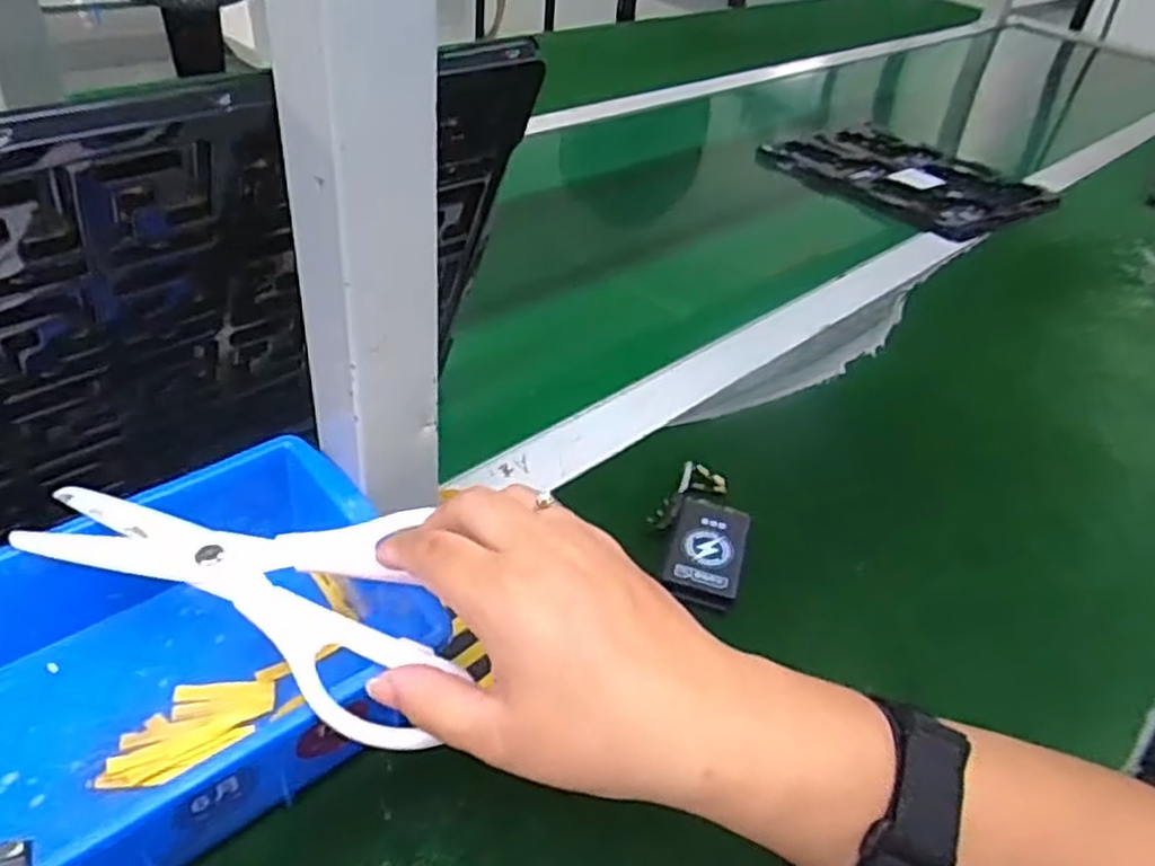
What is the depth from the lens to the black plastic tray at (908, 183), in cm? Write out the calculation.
Edge pixels: (758, 148), (1058, 202)
Actual size across the view ≈ 34.3 cm
Apparent size = √((1058 - 758)² + (202 - 148)²) = 305 px
Focal length ≈ 800 px
Distance from the camera = focal length × actual size / apparent size = 800 × 34.3 / 305 = 90.0 cm
